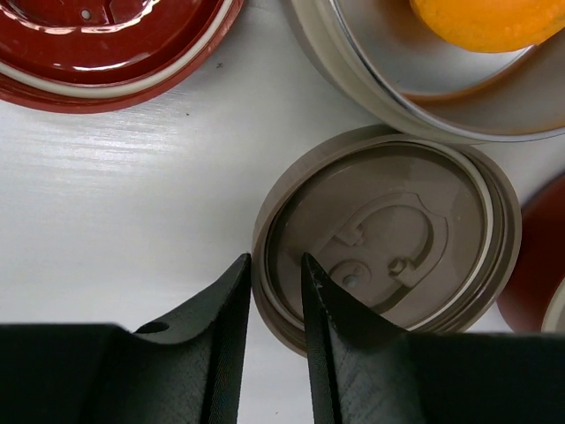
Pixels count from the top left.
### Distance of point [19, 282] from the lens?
14.8 centimetres.

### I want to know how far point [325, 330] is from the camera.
7.7 centimetres.

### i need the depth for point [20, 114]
12.0 centimetres.

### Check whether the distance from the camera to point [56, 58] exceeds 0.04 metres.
Yes.

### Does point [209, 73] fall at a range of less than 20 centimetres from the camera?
Yes.

